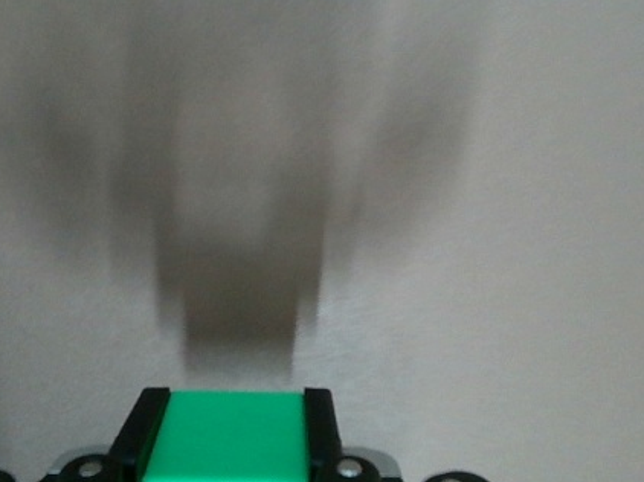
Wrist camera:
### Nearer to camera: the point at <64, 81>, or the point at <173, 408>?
It's the point at <173, 408>.

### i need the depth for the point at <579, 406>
I'd say 21.2 cm.

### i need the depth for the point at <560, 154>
The point at <560, 154> sits about 18.4 cm away.

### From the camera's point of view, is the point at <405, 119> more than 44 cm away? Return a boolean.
False

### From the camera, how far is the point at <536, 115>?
18.0 cm, roughly.

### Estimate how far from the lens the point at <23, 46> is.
That's 16.8 cm.

